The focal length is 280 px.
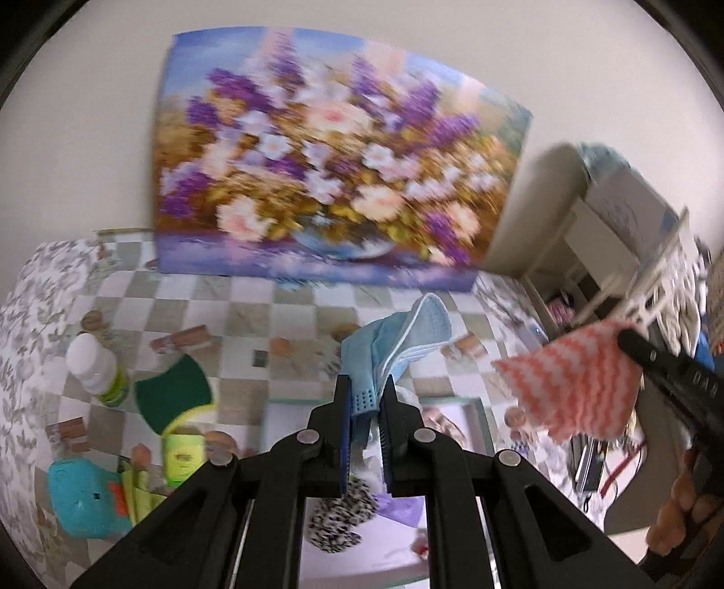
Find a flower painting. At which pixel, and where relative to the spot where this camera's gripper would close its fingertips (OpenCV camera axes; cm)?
(326,172), offset (-4.8, -23.1, 22.8)

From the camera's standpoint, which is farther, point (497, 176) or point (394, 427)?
point (497, 176)

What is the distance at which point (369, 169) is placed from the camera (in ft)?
1.205

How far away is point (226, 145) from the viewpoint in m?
0.299

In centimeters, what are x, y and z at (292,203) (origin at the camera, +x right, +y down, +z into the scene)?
(-9.8, -15.6, 37.4)

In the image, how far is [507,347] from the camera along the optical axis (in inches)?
19.12

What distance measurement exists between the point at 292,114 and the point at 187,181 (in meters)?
0.177

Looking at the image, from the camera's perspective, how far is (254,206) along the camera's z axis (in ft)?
1.190

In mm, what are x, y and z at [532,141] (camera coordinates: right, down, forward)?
(345, -341, 399)

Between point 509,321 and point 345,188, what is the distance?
42.3 centimetres

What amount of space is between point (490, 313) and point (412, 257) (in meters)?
0.213

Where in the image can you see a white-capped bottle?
(93, 367)

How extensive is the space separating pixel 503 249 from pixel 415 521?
1.969ft

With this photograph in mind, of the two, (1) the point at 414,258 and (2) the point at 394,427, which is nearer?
(2) the point at 394,427

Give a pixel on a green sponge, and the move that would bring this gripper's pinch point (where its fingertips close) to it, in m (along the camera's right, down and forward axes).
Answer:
(174, 394), offset (-0.216, 0.062, 0.130)

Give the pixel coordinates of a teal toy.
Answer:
(86, 499)

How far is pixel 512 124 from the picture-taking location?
34.7 cm

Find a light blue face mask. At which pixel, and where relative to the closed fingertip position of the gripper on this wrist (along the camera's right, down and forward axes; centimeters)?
(398, 340), offset (1.7, -2.2, -0.6)

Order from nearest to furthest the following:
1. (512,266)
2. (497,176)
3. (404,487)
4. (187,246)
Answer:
(404,487) → (187,246) → (497,176) → (512,266)

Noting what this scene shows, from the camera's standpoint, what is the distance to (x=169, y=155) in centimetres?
28.0

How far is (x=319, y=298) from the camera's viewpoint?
17.27 inches

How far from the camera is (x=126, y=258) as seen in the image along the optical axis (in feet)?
1.224
